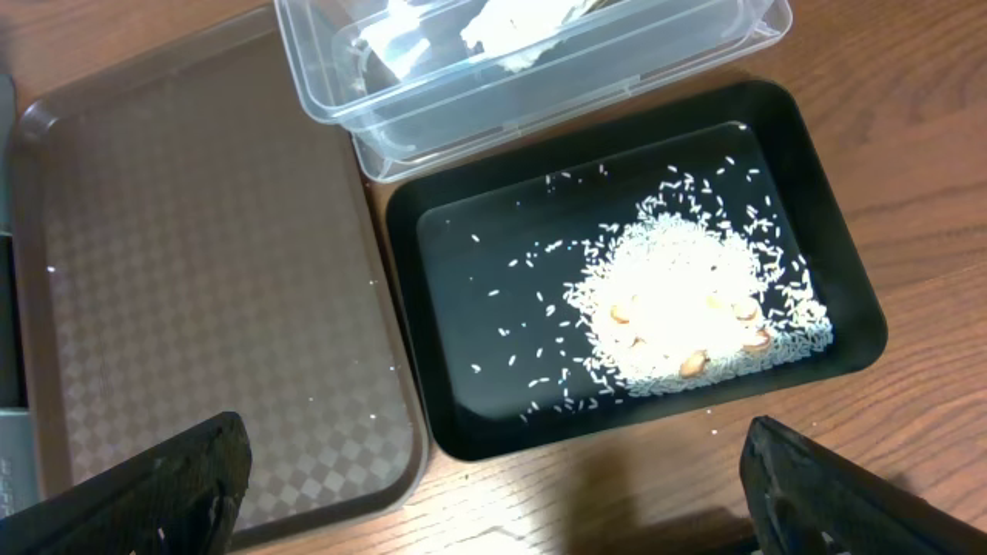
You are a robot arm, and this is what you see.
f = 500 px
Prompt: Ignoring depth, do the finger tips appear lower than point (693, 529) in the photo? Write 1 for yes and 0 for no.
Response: 0

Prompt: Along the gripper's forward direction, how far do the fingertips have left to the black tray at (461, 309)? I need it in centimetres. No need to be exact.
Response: 24 centimetres

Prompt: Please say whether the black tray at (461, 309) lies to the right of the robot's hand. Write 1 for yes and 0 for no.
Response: 0

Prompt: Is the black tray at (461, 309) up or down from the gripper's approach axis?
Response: down

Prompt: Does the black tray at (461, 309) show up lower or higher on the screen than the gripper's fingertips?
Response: higher

